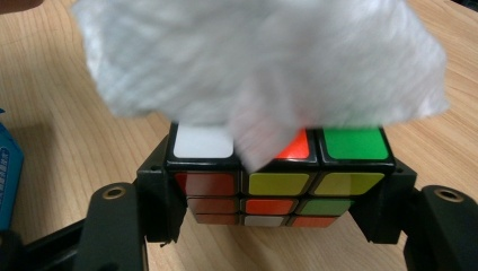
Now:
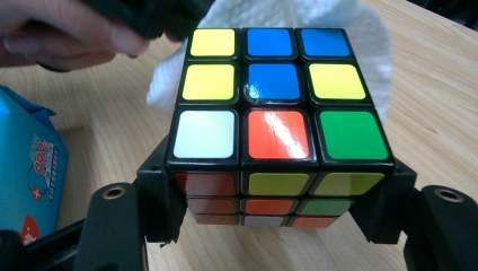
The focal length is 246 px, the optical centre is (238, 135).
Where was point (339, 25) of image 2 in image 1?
out of view
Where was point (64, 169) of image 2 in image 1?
[17, 174]
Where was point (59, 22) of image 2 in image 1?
out of view
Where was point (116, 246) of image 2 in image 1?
on the gripper
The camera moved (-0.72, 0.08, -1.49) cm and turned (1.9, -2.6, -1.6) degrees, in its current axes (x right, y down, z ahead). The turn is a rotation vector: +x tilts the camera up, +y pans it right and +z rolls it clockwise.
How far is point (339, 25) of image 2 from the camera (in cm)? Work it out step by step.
In image 1: out of view, so can't triangulate
Estimated depth ≈ 7.9 cm
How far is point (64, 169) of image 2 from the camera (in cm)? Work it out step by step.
In image 1: (17, 174)
Lens distortion: small
With the camera's turn undone = (17, 174) rotated by (-1.9, 2.6, 1.6) degrees = (34, 175)
Parallax in x = 34 − 64 = -30 px
Pixels from centre = 34 − 238 = -204 px
Depth = (focal length × move right − pixels from centre × move ahead) ÷ parallax = (246 × (-0.72) − (-204) × (-1.49)) ÷ (-30) = (-177.12 − 303.96) ÷ (-30) = -481.08 ÷ (-30) = 16.0 cm
